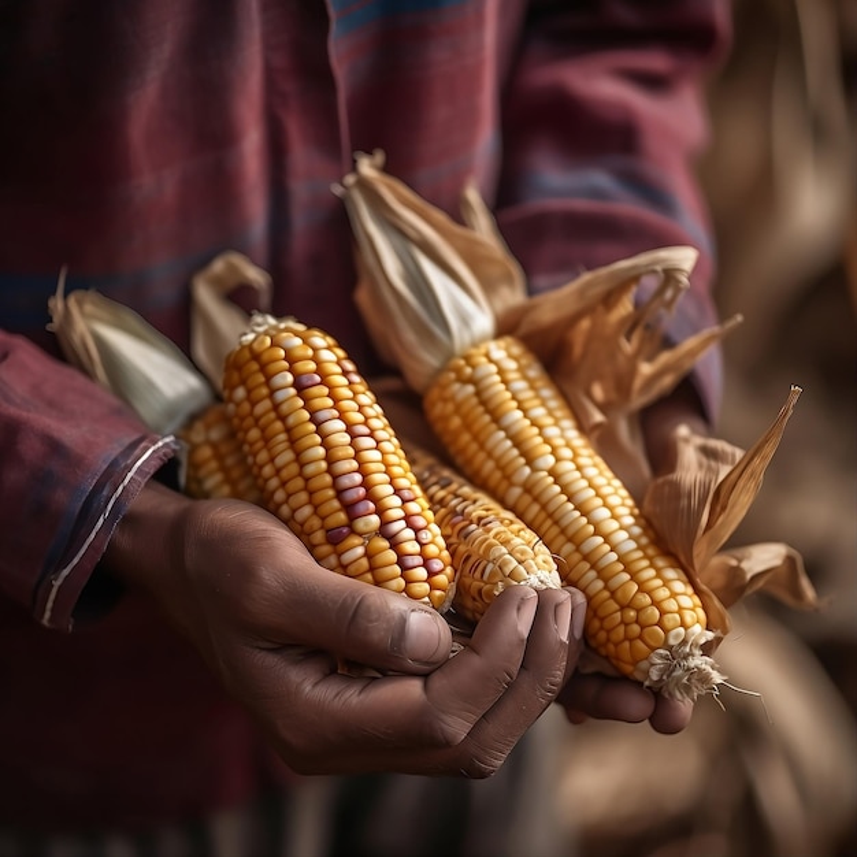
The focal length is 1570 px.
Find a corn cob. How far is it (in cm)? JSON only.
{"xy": [572, 512], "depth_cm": 58.4}
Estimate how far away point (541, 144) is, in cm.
76.4
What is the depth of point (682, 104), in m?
0.799
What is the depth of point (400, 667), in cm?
53.3
